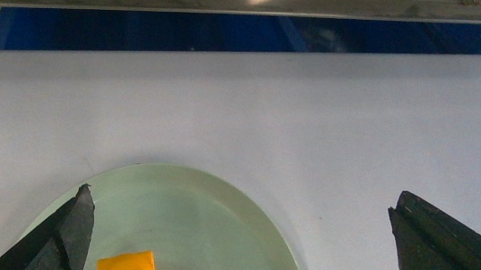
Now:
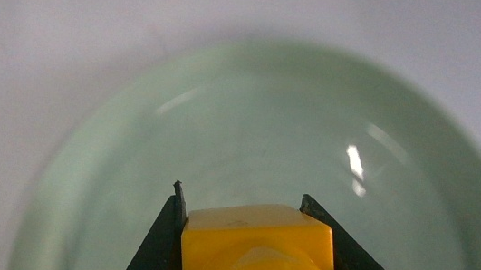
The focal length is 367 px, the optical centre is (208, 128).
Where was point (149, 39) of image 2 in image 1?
[82, 164]
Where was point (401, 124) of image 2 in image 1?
[233, 209]
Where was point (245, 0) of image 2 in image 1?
[143, 138]
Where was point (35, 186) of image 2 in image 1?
hidden
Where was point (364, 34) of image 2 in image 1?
[216, 156]
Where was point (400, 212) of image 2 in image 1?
[236, 264]
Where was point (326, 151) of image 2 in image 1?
[190, 228]
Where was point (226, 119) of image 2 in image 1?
[127, 211]
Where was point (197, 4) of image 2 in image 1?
[112, 142]
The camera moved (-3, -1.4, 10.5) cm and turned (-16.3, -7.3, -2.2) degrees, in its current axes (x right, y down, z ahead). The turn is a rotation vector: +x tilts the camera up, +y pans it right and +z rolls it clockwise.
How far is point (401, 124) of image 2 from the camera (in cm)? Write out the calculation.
Match in image 1: (233, 209)
Lens distortion: small
Corrected for the turn = (233, 209) rotated by (16.3, 7.3, 2.2) degrees = (279, 105)
Disparity in x = 279 - 401 = -122 px
Pixels from centre = 279 - 208 = 71 px
Depth = (focal length * move right - pixels from centre * move ahead) / disparity = (367 * (-3) - 71 * 10.5) / (-122) = (-1101 - 745.5) / (-122) = -1846.5 / (-122) = 15.1 cm
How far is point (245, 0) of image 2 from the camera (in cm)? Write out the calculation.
Match in image 1: (143, 138)
Lens distortion: small
Corrected for the turn = (143, 138) rotated by (16.3, 7.3, 2.2) degrees = (191, 30)
Disparity in x = 191 - 245 = -54 px
Pixels from centre = 191 - 208 = -17 px
Depth = (focal length * move right - pixels from centre * move ahead) / disparity = (367 * (-3) - (-17) * 10.5) / (-54) = (-1101 - (-178.5)) / (-54) = -922.5 / (-54) = 17.1 cm
